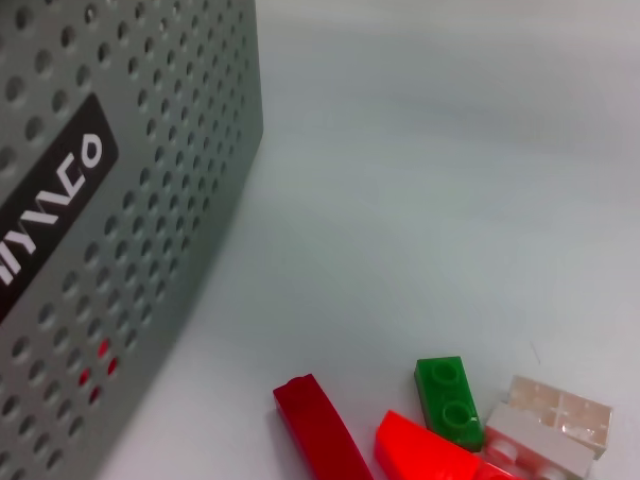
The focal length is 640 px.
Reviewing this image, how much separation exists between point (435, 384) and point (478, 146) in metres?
0.137

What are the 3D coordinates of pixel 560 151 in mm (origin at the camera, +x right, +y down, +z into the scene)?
(112, -41, 306)

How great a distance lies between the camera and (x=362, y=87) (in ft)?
1.133

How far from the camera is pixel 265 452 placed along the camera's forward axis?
0.703 ft

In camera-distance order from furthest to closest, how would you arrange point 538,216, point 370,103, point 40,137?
point 370,103, point 538,216, point 40,137

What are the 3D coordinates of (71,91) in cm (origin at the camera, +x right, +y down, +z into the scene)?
(-5.7, -3.4, 14.8)

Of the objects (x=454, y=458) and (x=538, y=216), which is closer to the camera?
(x=454, y=458)

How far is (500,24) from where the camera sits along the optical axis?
381 millimetres

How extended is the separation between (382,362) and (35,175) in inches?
5.48

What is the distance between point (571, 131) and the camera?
31.6cm

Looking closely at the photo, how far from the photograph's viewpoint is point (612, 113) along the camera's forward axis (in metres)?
0.324

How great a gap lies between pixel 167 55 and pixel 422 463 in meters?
0.143

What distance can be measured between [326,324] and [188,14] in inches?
4.72

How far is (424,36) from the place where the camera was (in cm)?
37.6

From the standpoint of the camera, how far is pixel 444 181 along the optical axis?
296 millimetres

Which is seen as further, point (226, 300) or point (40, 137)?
point (226, 300)

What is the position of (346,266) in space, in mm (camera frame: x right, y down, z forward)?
(11, 11, 265)

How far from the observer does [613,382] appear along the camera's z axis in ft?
0.747

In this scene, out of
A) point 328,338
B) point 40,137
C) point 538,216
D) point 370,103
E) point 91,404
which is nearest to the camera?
point 40,137

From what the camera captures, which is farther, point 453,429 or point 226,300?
point 226,300

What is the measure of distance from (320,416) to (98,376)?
0.071m

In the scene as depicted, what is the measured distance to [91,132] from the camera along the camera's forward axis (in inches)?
6.24

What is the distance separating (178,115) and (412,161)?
13.4 cm
